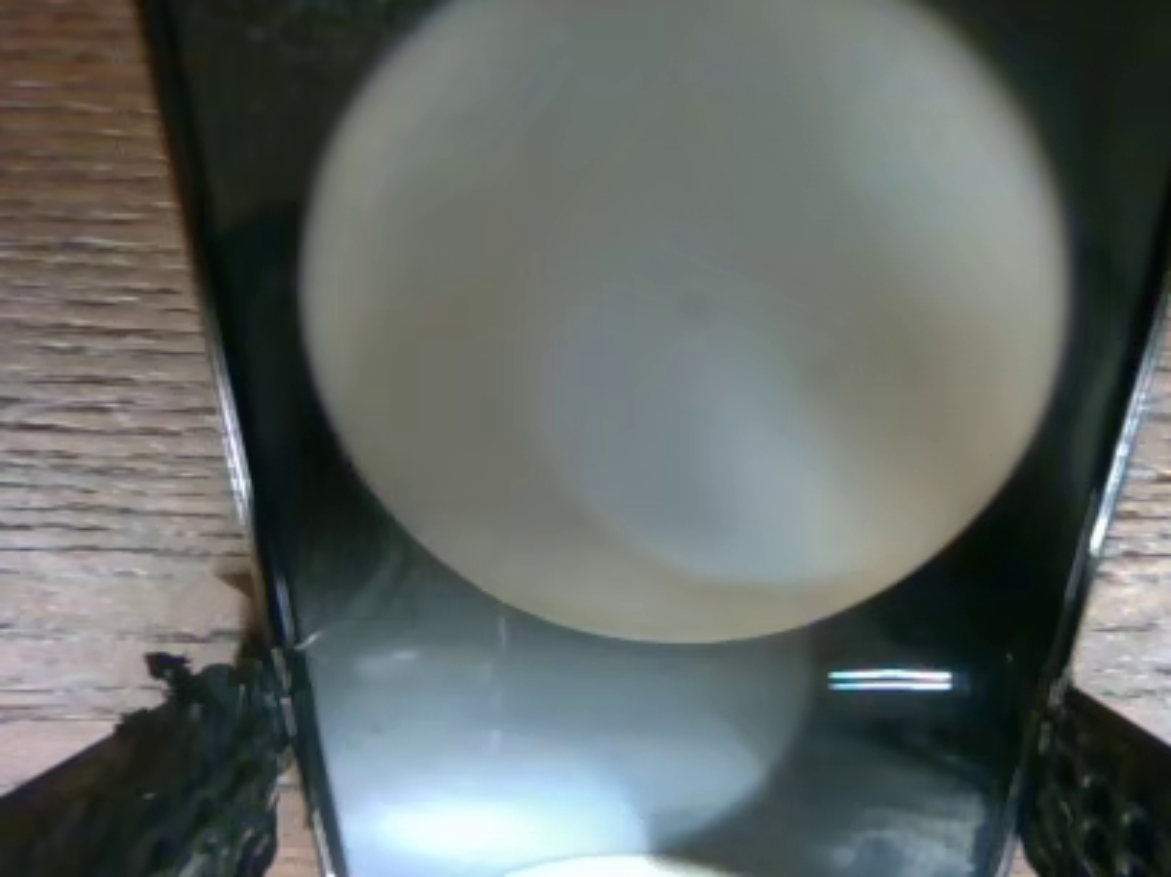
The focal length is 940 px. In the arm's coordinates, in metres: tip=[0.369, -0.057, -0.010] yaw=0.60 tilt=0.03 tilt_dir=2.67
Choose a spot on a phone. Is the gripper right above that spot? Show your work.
Phone: at (797, 760)
Going straight down, the gripper lands at: (658, 731)
Gap right in the picture ≈ 0.014 m
Gap up in the picture ≈ -0.002 m
Picture right, in the arm's axes = (cos(yaw), sin(yaw)) = (cos(0.60), sin(0.60)) = (0.825, 0.565)
Picture up, in the arm's axes = (-sin(yaw), cos(yaw)) = (-0.565, 0.825)
Move = gap right * picture right + gap up * picture up = 0.014 * (0.825, 0.565) + (-0.002) * (-0.565, 0.825) = (0.013, 0.006) m
Goal = tip + move = (0.369, -0.057) + (0.013, 0.006) = (0.382, -0.051) m
Length of the move = sqrt(0.013^2 + 0.006^2) = 0.014 m
Lined up (within 0.02 m)? 0.014 < 0.02, so yes
